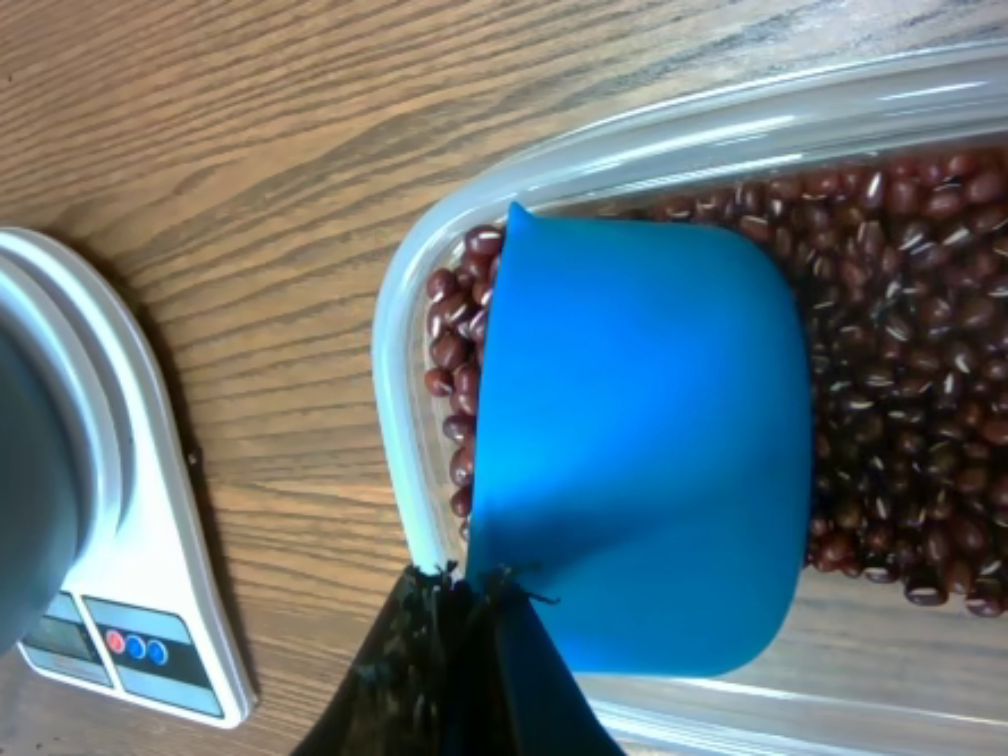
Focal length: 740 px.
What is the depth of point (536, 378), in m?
0.11
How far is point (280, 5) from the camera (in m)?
0.23
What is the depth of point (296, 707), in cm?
30.9
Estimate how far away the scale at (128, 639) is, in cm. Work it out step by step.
Actual size: about 21.9 cm
Edge pixels: (3, 230), (150, 708)
Size in pixels = sqrt((150 - 3)^2 + (708 - 230)^2) = 500 px
Depth = focal length * actual size / size in pixels = 740 * 21.9 / 500 = 32.4 cm
